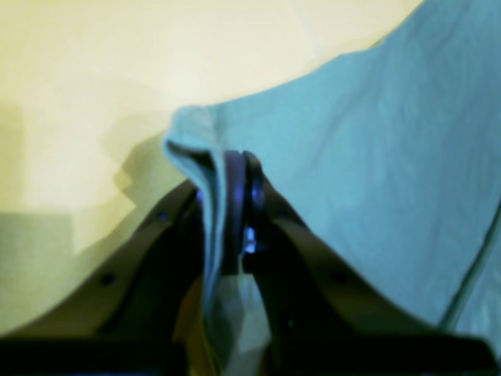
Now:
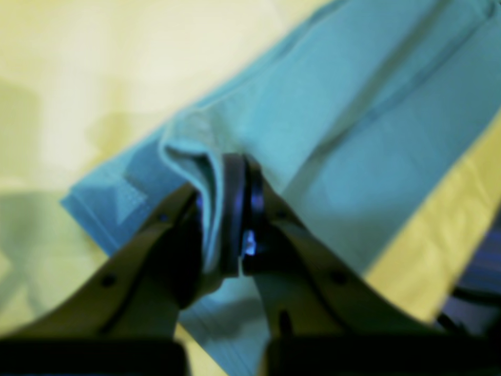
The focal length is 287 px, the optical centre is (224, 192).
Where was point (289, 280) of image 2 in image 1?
on the gripper
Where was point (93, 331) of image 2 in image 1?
on the gripper
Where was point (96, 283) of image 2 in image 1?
on the gripper
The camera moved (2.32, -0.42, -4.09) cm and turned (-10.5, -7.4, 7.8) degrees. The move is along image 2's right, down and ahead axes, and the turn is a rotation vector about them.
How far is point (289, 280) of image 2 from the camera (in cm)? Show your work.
Match in image 1: it moves with the camera, so can't triangulate
Estimated depth ~ 7.7 cm
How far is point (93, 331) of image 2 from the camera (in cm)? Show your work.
Match in image 1: it moves with the camera, so can't triangulate
Estimated depth ~ 5.2 cm
